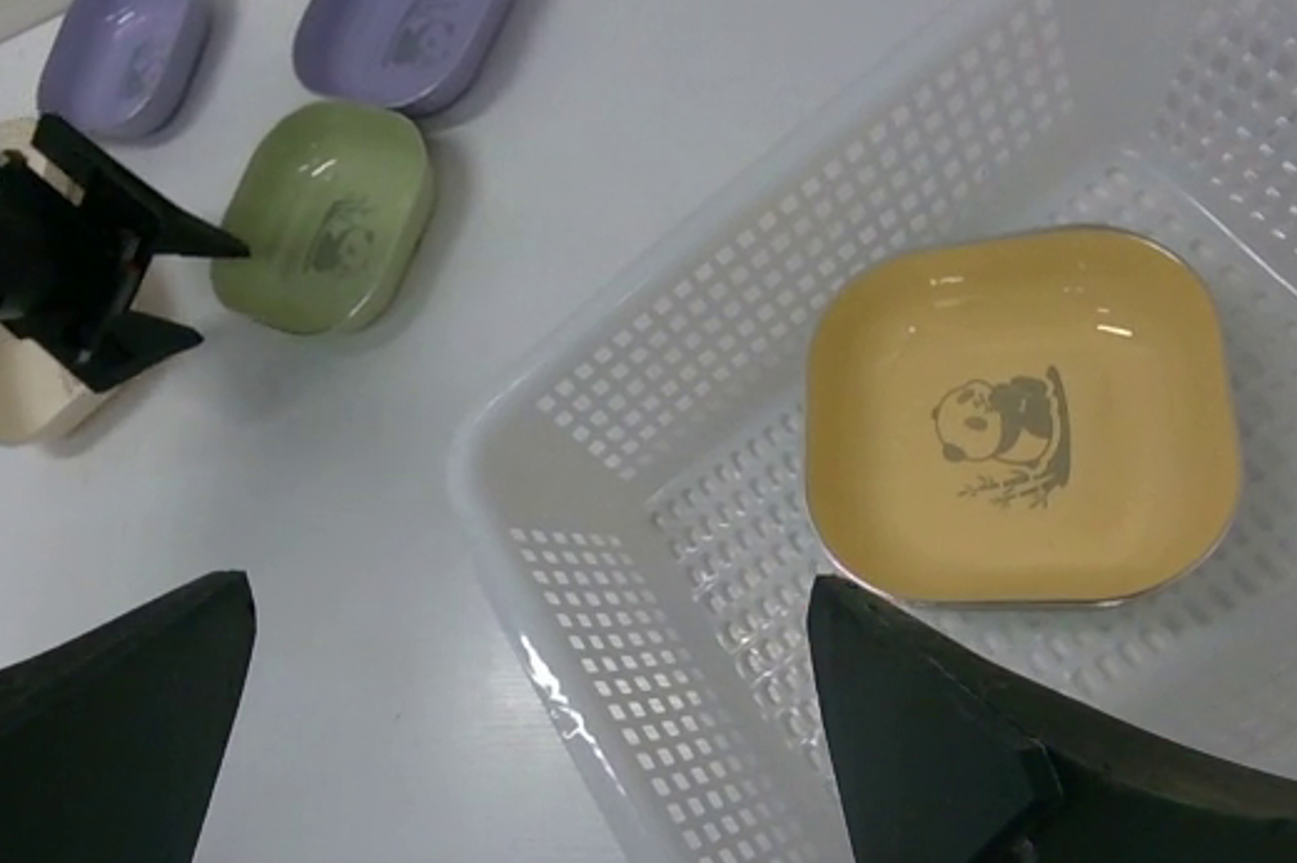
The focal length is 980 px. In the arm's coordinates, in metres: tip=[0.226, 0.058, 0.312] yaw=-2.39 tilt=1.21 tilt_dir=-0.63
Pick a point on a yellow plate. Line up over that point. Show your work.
Yellow plate: at (1021, 417)
Going straight down, the gripper lands at: (880, 706)
Offset right in the picture ≈ 0.069 m
Offset up in the picture ≈ 0.105 m
Picture right, in the arm's axes = (cos(yaw), sin(yaw)) = (cos(-2.39), sin(-2.39)) = (-0.731, -0.683)
Picture up, in the arm's axes = (-sin(yaw), cos(yaw)) = (0.683, -0.731)
Move = offset right · picture right + offset up · picture up = 0.069 · (-0.731, -0.683) + 0.105 · (0.683, -0.731) = (0.021, -0.124) m
New position = tip + move = (0.226, 0.058) + (0.021, -0.124) = (0.247, -0.066) m
Length of the move = √(0.021² + (-0.124)²) = 0.126 m
Lined up already (within 0.02 m)? 0.126 ≥ 0.02, so no
